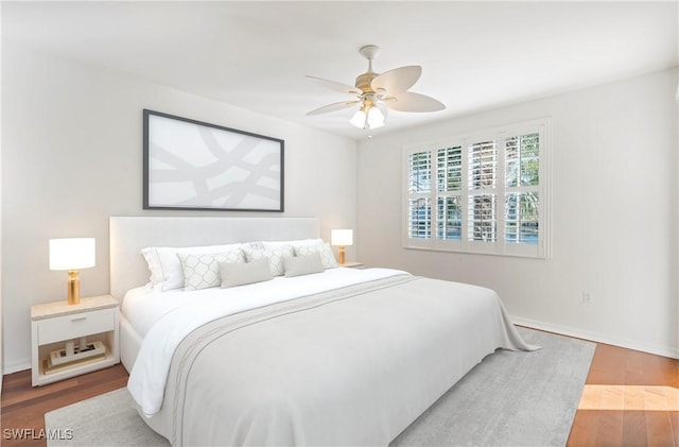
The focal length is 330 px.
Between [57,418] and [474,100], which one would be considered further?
[474,100]

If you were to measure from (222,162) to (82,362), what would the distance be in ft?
7.31

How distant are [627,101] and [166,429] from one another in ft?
14.7

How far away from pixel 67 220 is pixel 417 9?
10.4 feet

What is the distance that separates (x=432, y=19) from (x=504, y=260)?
9.35 feet

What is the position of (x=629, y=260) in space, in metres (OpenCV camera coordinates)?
(2.77, 0.35, 3.15)

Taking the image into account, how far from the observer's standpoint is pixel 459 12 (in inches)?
84.0

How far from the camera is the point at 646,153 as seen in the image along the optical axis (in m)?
3.05

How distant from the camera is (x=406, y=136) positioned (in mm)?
4867

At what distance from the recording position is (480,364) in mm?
2711

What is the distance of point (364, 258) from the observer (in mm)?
5484

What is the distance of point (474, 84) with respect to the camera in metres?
3.27

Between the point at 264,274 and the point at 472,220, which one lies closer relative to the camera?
the point at 264,274

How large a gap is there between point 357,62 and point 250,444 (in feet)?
8.87

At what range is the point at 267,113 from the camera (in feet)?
13.5

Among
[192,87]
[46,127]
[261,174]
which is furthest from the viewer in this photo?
[261,174]

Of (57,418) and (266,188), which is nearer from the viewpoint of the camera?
(57,418)

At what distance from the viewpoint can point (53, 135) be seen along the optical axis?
2.74 metres

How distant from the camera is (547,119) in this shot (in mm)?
3576

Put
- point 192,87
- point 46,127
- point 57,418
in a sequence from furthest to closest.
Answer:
1. point 192,87
2. point 46,127
3. point 57,418

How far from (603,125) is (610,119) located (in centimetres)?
8

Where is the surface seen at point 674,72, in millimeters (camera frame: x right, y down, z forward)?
(2955, -1330, 2918)

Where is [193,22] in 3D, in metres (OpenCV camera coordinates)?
(-1.00, -1.38, 2.27)
